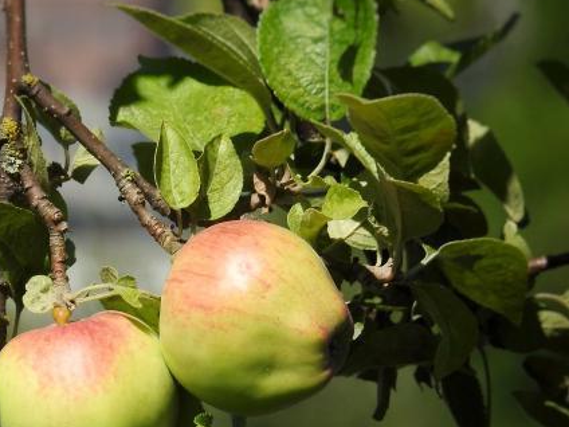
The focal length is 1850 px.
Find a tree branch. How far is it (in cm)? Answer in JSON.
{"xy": [109, 163], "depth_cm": 69.8}
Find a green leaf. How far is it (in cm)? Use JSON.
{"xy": [184, 102], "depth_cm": 76.2}
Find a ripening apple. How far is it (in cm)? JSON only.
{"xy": [251, 318], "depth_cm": 64.9}
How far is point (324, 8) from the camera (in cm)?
77.6
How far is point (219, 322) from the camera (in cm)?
64.5
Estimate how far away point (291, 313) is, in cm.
65.1
